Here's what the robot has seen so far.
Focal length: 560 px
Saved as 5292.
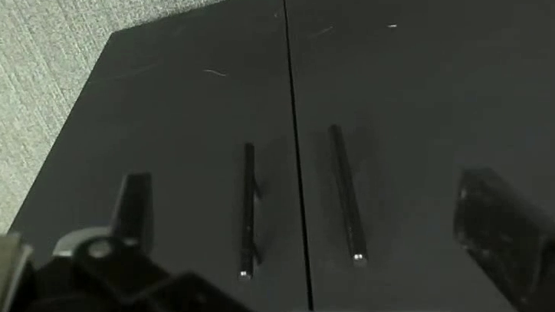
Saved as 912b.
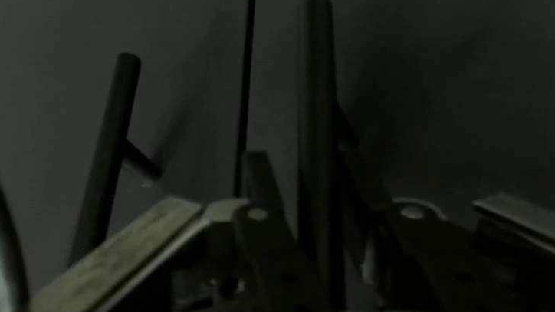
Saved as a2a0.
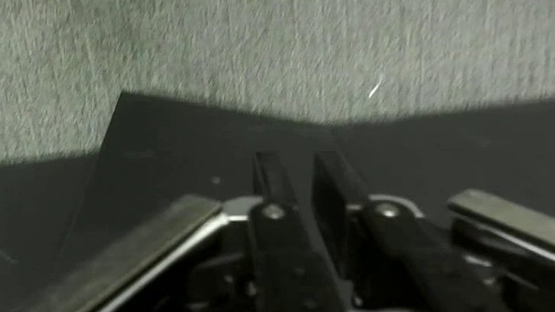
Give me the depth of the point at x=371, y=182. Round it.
approx. 29 inches
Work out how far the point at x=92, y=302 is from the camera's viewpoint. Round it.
approx. 4 inches
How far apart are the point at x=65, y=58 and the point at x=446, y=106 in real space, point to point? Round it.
approx. 26 inches
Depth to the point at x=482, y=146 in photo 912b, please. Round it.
approx. 7 inches
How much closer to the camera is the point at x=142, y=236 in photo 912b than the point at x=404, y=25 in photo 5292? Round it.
25 inches
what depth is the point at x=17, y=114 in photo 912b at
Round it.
approx. 12 inches
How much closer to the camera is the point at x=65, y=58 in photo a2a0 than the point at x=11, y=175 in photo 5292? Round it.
17 inches
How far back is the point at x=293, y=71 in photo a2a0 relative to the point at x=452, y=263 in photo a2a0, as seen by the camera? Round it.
approx. 33 inches
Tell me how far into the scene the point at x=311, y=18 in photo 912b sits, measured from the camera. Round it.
approx. 8 inches
